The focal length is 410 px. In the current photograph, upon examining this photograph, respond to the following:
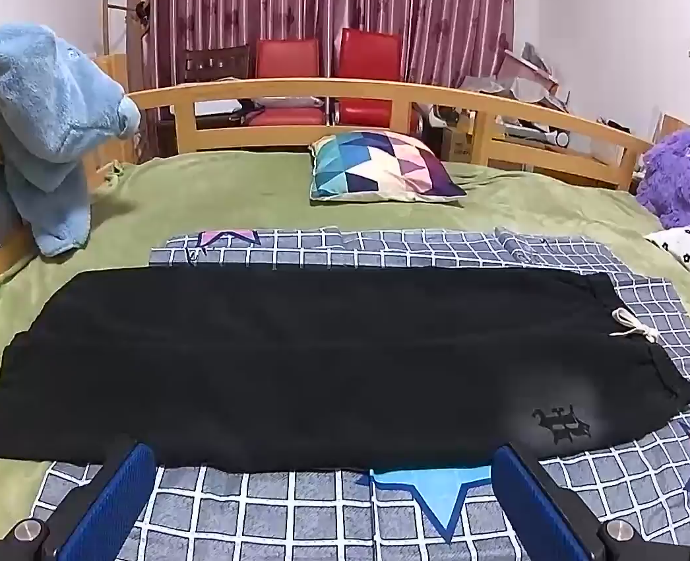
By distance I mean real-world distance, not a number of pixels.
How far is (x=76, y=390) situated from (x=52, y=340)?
104 millimetres

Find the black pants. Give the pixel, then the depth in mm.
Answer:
[317,365], 444 mm

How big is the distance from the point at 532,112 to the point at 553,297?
850 mm

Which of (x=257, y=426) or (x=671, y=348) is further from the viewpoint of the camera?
(x=671, y=348)

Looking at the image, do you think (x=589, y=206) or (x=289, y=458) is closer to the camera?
(x=289, y=458)

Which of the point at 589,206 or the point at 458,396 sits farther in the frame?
the point at 589,206

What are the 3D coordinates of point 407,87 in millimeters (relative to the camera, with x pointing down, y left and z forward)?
(-580, -189, 1113)

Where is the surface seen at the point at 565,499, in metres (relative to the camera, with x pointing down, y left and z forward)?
(0.051, -0.055, 0.078)

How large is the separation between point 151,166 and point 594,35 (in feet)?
7.37

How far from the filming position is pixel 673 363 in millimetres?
464

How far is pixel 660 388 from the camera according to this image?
0.43 metres

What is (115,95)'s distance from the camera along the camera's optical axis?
2.255ft

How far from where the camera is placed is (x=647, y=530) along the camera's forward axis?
275mm

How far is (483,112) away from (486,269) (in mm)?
746

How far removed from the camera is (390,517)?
1.012ft

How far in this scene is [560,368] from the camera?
0.45 meters

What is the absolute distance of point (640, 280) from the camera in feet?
2.16

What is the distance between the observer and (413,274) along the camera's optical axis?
0.64 m
